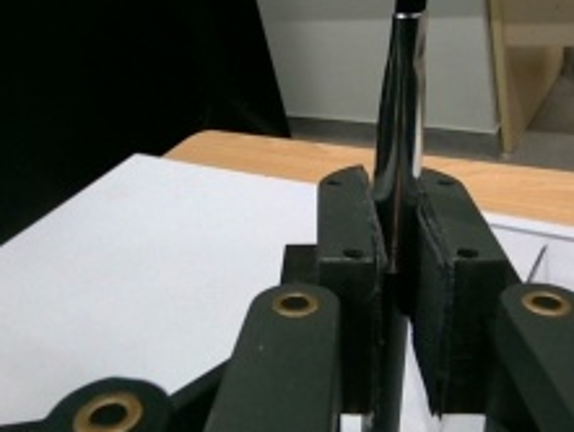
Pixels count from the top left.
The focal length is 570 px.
| sensor-to-point at (406, 92) distance | 9 centimeters |
| sensor-to-point at (507, 417) distance | 7 centimeters |
| sensor-to-point at (312, 170) distance | 57 centimeters |
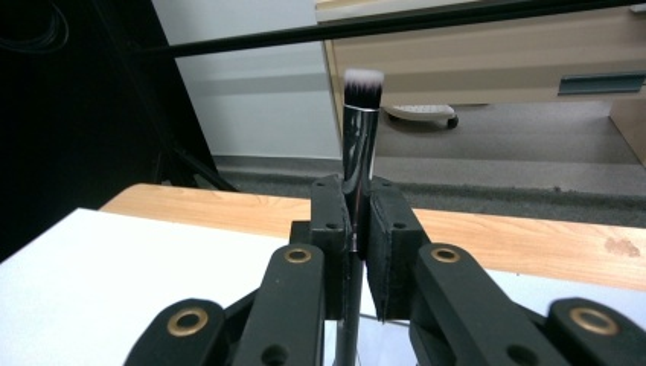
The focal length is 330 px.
| sensor-to-point at (183, 63) distance | 153 centimeters |
| sensor-to-point at (162, 275) distance | 36 centimeters |
| sensor-to-point at (610, 75) distance | 102 centimeters |
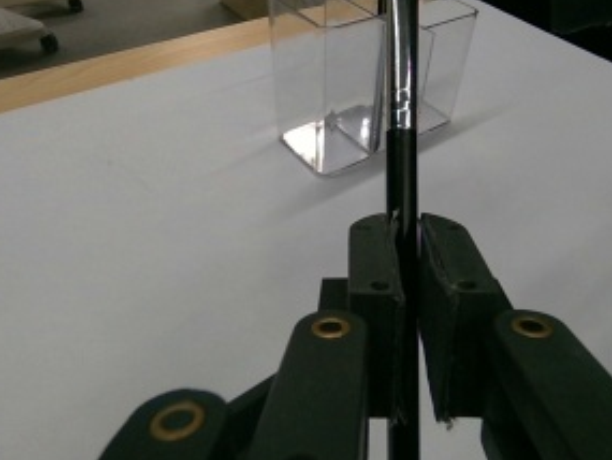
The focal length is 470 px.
| sensor-to-point at (570, 63) distance | 42 centimeters |
| sensor-to-point at (69, 200) distance | 30 centimeters |
| sensor-to-point at (514, 439) distance | 6 centimeters |
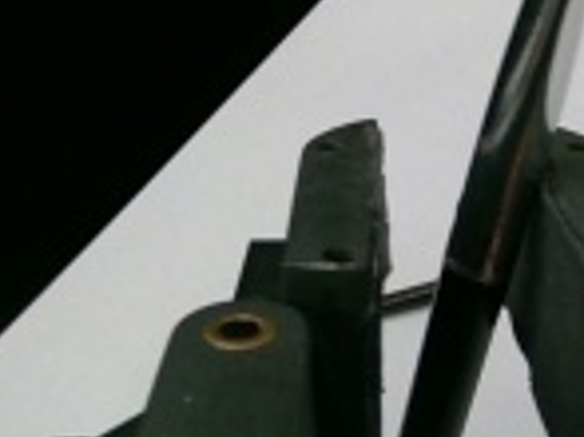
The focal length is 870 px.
| sensor-to-point at (486, 188) distance | 8 centimeters |
| sensor-to-point at (252, 200) distance | 45 centimeters |
| sensor-to-point at (141, 335) distance | 42 centimeters |
